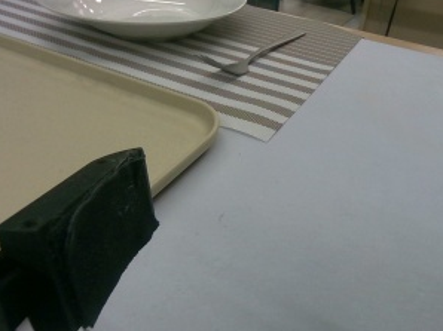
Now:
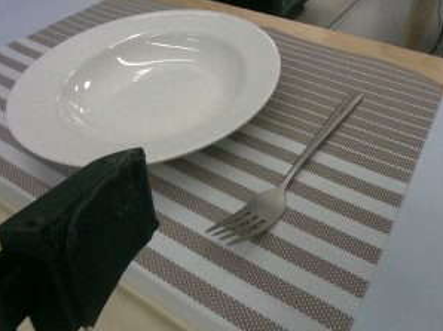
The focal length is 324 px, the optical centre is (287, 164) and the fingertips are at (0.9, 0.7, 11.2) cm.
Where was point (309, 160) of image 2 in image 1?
[264, 54]
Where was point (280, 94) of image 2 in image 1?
[241, 27]
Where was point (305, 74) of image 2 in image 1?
[262, 21]
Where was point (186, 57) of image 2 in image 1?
[178, 0]
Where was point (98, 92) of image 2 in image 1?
[106, 9]
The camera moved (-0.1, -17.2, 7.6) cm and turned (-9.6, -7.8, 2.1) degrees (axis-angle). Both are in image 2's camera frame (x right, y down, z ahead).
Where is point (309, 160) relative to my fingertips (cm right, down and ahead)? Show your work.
Same point in image 1: (264, 54)
Lens distortion: small
With the camera's turn undone = (264, 54) rotated by (9.6, 7.8, -2.1) degrees = (303, -11)
Shift in y = -11 - 160 = -171 px
Pixels from centre = -11 - 164 = -175 px
Depth = (focal length * move down - pixels from centre * move ahead) / shift = (324 * (-17.2) - (-175) * 7.6) / (-171) = (-5572.8 - (-1330)) / (-171) = -4242.8 / (-171) = 24.8 cm
Right of the camera = (x - centre x) * depth / focal length = (309 - 287) * 24.8 / 324 = 1.7 cm
Down from the camera = (y - centre y) * depth / focal length = (160 - 164) * 24.8 / 324 = -0.3 cm
From the fingertips = (right, down, depth) - fingertips = (1.7, -0.3, 24.8) - (0.9, 0.7, 11.2) = (0.8, -1.0, 13.6) cm
Is that point where the fingertips would close? no
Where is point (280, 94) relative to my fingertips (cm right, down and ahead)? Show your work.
Same point in image 1: (241, 27)
Lens distortion: small
With the camera's turn undone = (241, 27) rotated by (9.6, 7.8, -2.1) degrees = (277, -39)
Shift in y = -39 - 94 = -133 px
Pixels from centre = -39 - 164 = -203 px
Depth = (focal length * move down - pixels from centre * move ahead) / shift = (324 * (-17.2) - (-203) * 7.6) / (-133) = (-5572.8 - (-1542.8)) / (-133) = -4030 / (-133) = 30.3 cm
Right of the camera = (x - centre x) * depth / focal length = (280 - 287) * 30.3 / 324 = -0.7 cm
Down from the camera = (y - centre y) * depth / focal length = (94 - 164) * 30.3 / 324 = -6.5 cm
From the fingertips = (right, down, depth) - fingertips = (-0.7, -6.5, 30.3) - (0.9, 0.7, 11.2) = (-1.6, -7.2, 19.1) cm
Is that point where the fingertips would close? no
